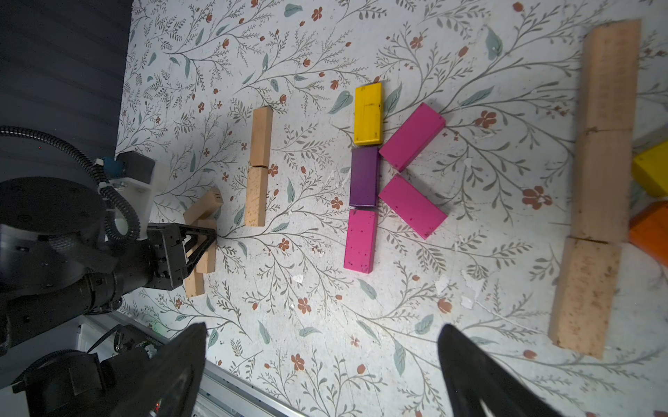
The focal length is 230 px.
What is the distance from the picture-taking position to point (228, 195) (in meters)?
0.361

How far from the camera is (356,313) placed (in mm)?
257

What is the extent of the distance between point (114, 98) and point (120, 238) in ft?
1.757

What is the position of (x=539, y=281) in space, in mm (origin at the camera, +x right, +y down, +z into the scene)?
(177, 59, 191)

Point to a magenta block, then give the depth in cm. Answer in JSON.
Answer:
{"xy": [359, 240], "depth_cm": 24.7}

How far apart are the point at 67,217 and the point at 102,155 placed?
556 mm

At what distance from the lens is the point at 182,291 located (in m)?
0.391

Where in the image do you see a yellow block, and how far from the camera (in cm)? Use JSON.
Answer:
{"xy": [368, 114], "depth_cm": 25.3}

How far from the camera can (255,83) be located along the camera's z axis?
0.353m

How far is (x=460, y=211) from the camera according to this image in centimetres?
22.0

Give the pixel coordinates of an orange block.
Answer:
(650, 231)

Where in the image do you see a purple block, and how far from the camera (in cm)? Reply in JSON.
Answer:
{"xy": [364, 177], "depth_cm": 25.0}

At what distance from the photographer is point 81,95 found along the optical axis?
0.531 m

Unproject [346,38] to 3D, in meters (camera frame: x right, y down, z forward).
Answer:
(0.028, -0.191, 0.288)

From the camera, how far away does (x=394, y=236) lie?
0.245 metres

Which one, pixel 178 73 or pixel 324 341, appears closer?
pixel 324 341

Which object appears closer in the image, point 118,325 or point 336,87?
point 336,87

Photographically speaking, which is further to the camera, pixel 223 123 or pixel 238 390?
pixel 223 123

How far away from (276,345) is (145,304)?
1.001 ft

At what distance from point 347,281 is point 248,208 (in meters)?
0.159

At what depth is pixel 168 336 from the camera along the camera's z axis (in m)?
0.398
